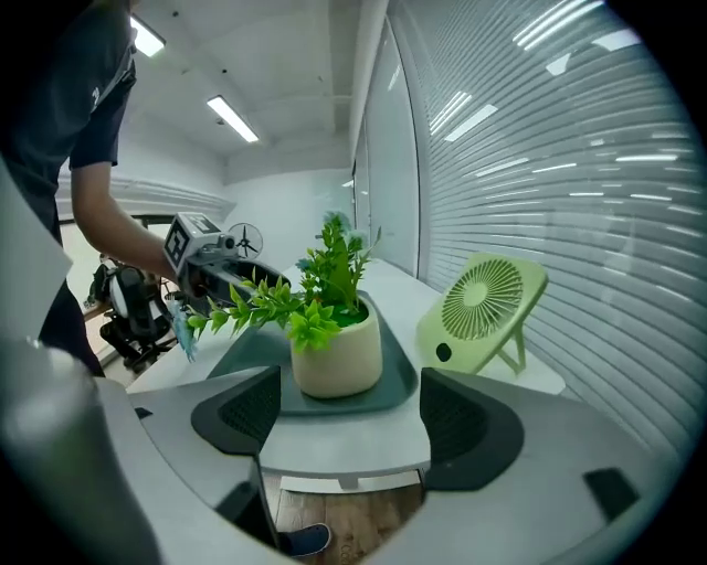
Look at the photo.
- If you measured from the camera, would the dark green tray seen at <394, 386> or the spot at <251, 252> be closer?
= dark green tray seen at <394, 386>
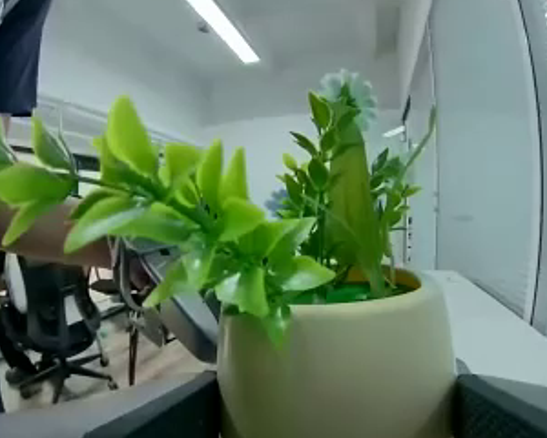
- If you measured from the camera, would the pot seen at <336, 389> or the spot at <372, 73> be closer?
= pot seen at <336, 389>
